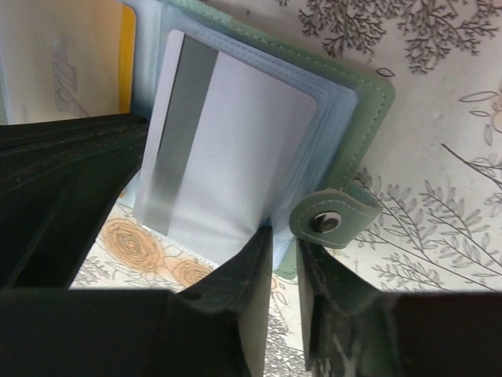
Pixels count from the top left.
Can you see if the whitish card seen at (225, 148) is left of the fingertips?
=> Yes.
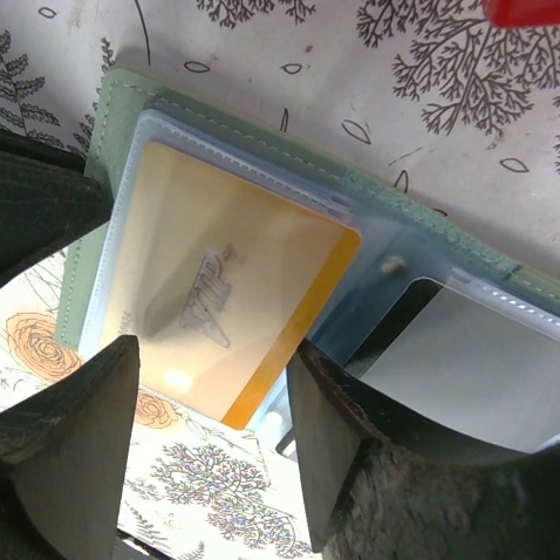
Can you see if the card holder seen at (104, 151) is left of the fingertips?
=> Yes.
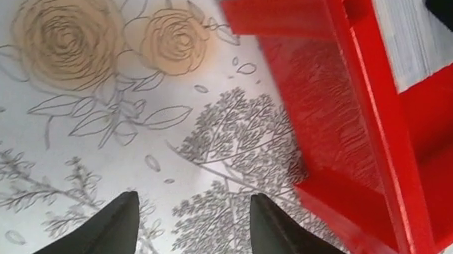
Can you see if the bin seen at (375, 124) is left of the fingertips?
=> No.
